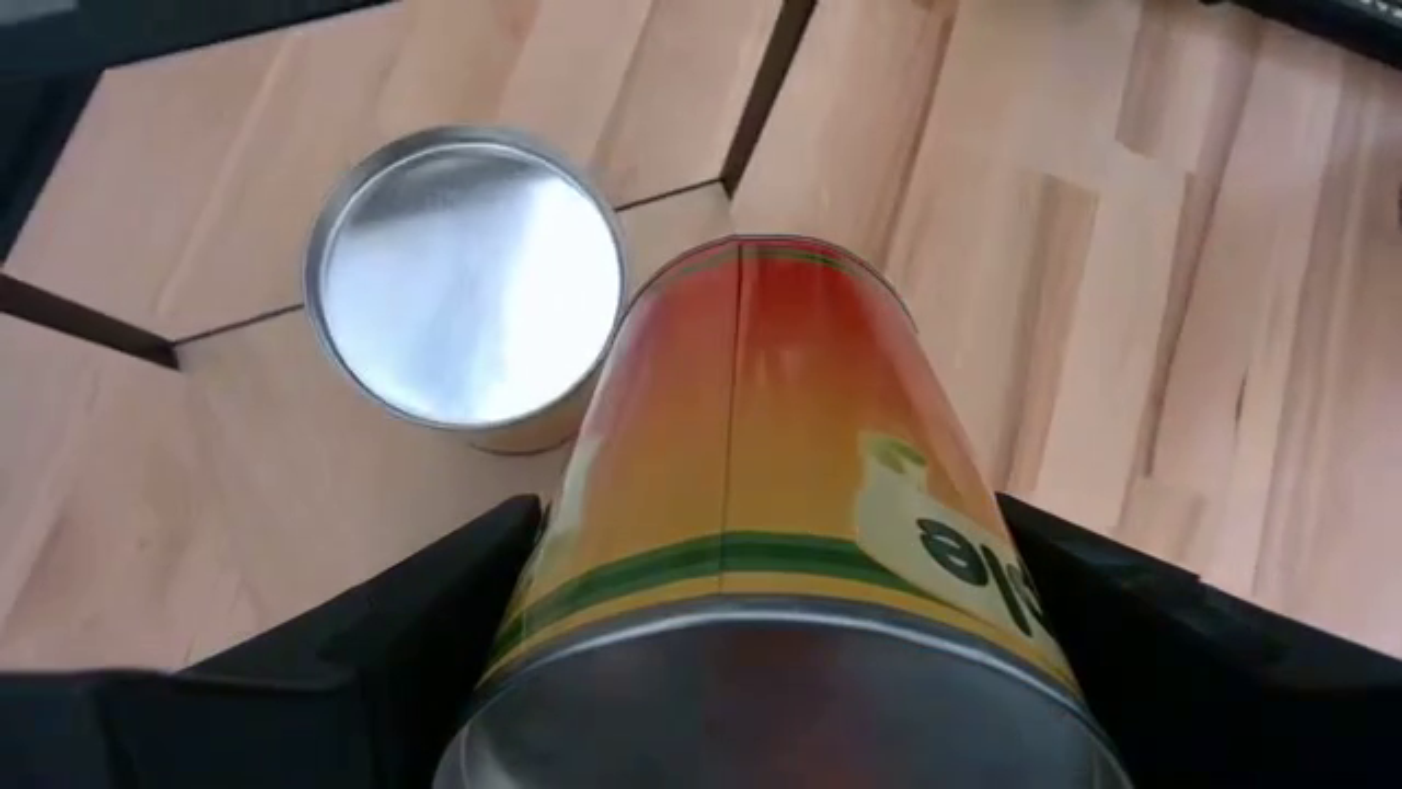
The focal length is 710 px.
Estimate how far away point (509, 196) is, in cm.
15.4
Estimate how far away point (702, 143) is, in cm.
31.7
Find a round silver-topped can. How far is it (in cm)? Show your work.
Pixel: (465, 250)
Edges: (411, 418), (519, 133)
Apparent span = sqrt((519 - 411)^2 + (418 - 133)^2) = 305 px
Physical span ≈ 6.6 cm
Depth = focal length * physical span / apparent span = 710 * 6.6 / 305 = 15.4 cm
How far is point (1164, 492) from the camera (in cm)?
32.5
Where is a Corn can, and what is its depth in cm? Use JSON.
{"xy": [776, 632], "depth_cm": 6.0}
